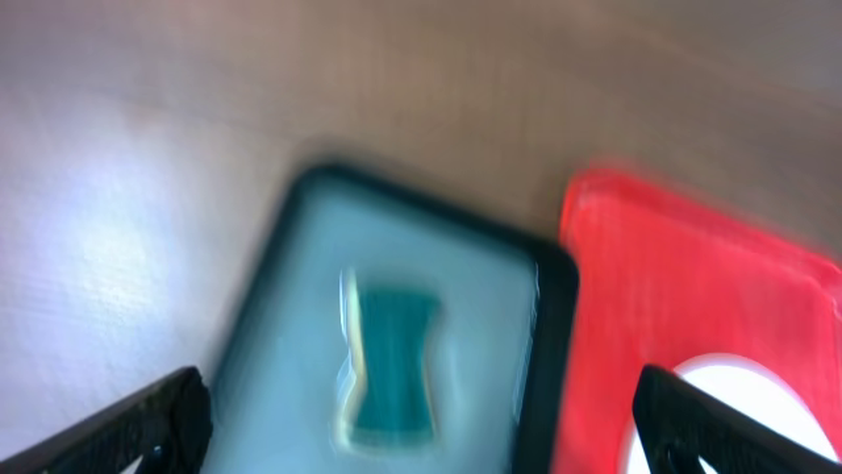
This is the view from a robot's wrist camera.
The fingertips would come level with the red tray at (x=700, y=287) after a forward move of 22.1 cm.
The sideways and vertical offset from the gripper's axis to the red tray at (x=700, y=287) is 22.7 cm to the right and 11.5 cm down.
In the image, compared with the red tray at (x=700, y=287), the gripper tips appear lower.
